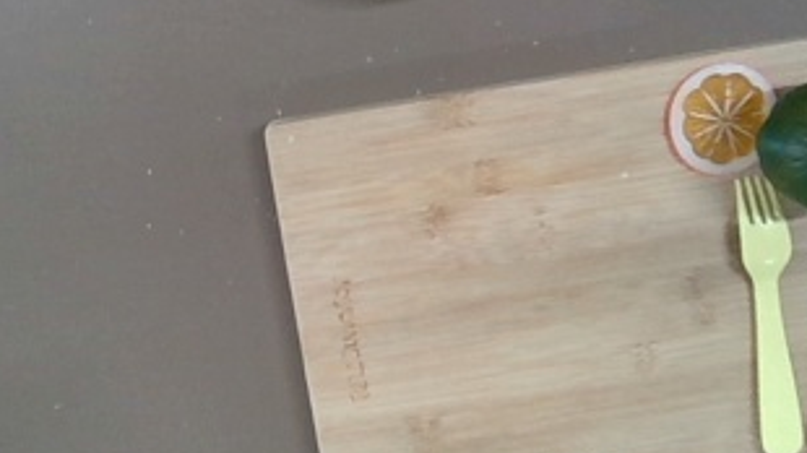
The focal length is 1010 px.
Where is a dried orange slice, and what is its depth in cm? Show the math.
Pixel: (722, 102)
Edges: (700, 172), (733, 63)
Apparent span = sqrt((733 - 700)^2 + (172 - 63)^2) = 114 px
Physical span: about 5.8 cm
Depth = focal length * physical span / apparent span = 1010 * 5.8 / 114 = 51.4 cm
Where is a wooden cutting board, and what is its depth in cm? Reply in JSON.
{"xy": [519, 285], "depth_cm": 52.8}
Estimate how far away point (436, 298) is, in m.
0.529
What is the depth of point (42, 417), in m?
0.553
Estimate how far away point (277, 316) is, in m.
0.545
